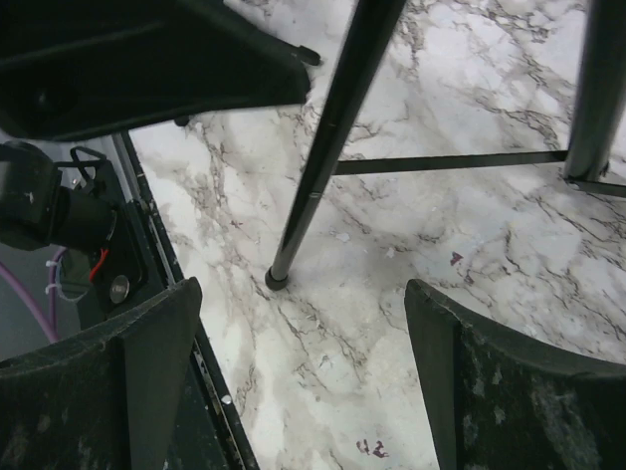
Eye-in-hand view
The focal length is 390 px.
Prompt: Does point (538, 169) appear closer to the camera than the leg at pixel (326, 136) in this picture? (yes/no)
Response: no

Prompt: Depth-wise, point (578, 268) or point (305, 44): which comes first?
Response: point (578, 268)

Prompt: Looking at this photo, what's the depth of point (45, 209)?
Response: 36.1 cm

